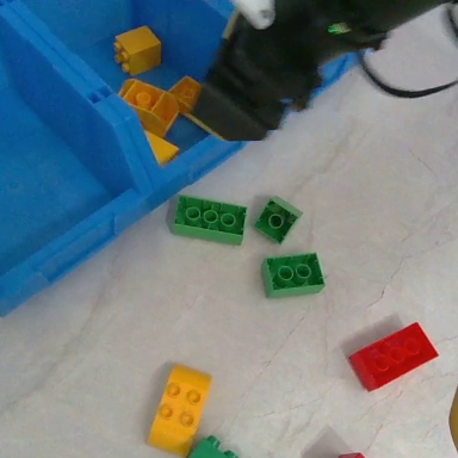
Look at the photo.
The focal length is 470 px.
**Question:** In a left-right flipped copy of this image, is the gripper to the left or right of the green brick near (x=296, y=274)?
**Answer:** Right.

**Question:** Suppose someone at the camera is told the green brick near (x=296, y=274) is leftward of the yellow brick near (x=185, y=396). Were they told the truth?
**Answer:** No.

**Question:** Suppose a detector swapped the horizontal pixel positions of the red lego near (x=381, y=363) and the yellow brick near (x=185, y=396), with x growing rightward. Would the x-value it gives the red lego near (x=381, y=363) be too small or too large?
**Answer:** Too small.

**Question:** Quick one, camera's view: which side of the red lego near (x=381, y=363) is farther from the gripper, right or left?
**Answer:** Right.

